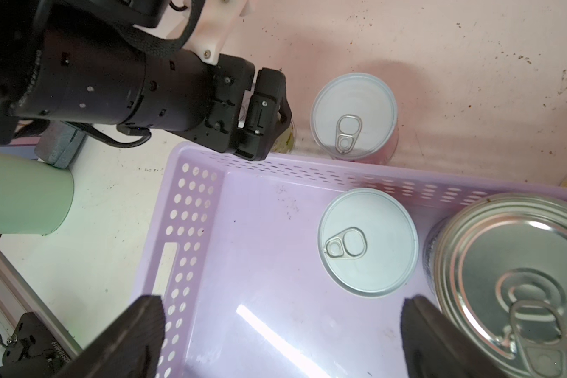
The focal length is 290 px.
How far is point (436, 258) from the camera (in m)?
0.161
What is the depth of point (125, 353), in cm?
8.2
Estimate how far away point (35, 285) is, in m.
0.434
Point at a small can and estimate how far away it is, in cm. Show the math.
Position in the image: (353, 120)
Edges: (311, 112), (397, 121)
Size in the image = sqrt((397 - 311)^2 + (121 - 112)^2) = 86 px
Actual size: about 7.6 cm
Depth = focal length * actual size / size in the image = 290 * 7.6 / 86 = 25.6 cm
